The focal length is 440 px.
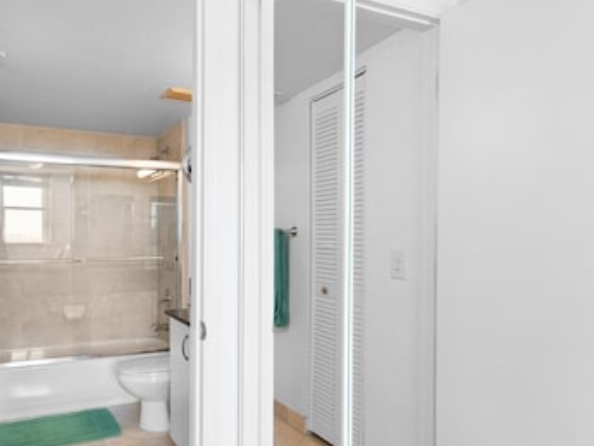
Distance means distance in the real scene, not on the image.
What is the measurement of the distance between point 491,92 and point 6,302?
3471 millimetres

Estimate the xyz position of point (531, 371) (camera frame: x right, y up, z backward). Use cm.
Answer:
(53, -35, -110)

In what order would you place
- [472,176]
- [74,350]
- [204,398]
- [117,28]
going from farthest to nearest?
[74,350], [117,28], [204,398], [472,176]

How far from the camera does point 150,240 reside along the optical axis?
3718 mm

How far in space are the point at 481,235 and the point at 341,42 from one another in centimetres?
56

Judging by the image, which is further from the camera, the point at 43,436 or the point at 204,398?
the point at 43,436

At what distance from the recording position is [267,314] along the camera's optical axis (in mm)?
1230

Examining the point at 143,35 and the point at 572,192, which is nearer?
the point at 572,192

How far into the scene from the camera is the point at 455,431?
1172mm

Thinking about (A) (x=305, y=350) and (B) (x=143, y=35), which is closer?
(A) (x=305, y=350)

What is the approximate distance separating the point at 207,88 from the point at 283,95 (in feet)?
0.96

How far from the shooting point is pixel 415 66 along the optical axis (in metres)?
0.99

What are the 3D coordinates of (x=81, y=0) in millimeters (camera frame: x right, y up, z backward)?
(-888, 903, -1739)

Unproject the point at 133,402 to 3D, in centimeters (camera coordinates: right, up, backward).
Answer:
(-126, -137, -313)

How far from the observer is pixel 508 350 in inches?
44.6

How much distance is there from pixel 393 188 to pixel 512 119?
0.36 metres

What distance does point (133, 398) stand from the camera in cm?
315

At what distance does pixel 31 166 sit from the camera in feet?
10.5

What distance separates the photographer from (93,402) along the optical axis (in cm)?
302

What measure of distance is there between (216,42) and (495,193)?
0.88 metres

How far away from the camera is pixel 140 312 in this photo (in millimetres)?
3605

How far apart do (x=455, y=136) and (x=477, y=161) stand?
0.27 ft

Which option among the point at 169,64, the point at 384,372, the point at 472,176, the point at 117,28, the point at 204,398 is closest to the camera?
the point at 384,372
